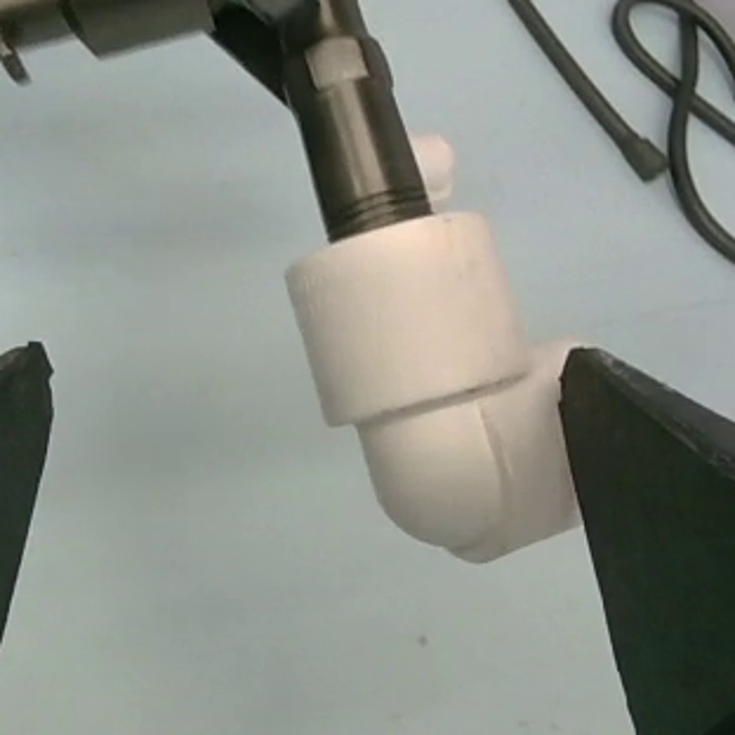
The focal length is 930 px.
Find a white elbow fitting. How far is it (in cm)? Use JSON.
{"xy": [425, 361], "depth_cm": 14.4}
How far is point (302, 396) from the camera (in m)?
0.46
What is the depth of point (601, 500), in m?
0.13
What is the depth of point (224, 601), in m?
0.39
